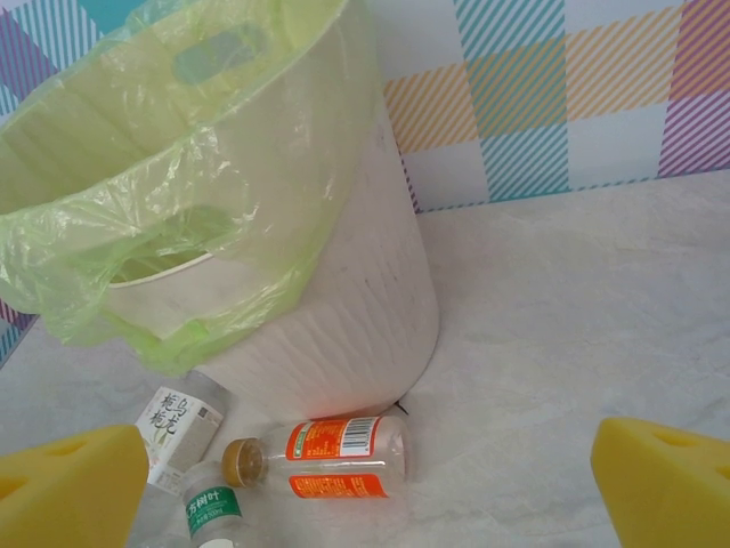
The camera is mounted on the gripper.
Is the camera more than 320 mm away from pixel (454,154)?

yes

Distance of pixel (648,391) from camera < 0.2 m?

no

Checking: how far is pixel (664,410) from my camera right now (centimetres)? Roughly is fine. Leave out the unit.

33

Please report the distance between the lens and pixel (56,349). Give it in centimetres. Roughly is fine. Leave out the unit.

64

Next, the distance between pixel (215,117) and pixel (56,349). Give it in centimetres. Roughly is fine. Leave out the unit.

62

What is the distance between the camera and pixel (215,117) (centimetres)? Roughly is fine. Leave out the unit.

18

